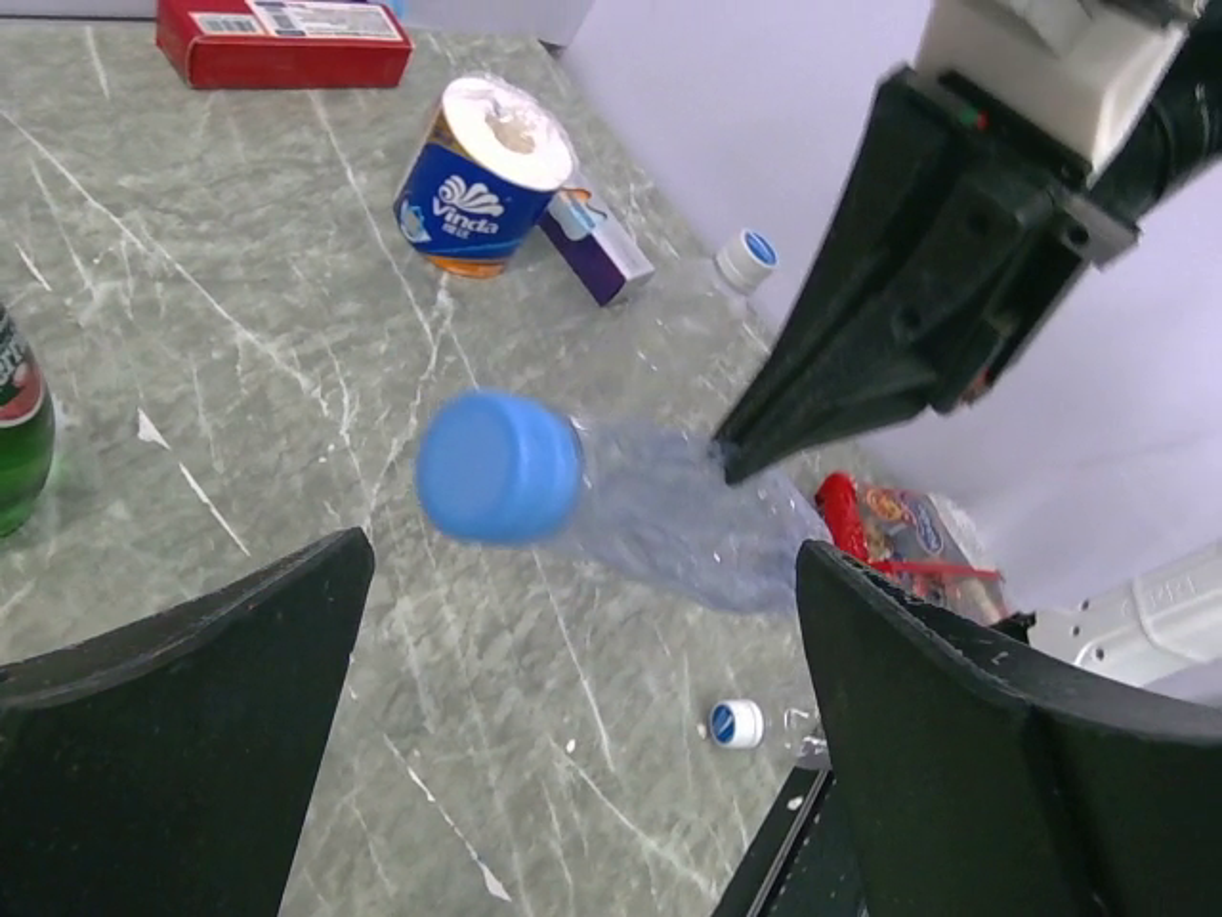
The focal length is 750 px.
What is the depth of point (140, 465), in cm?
38.5
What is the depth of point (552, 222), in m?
0.665
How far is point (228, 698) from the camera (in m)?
0.096
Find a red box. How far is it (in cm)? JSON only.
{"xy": [222, 42], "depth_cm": 50.7}
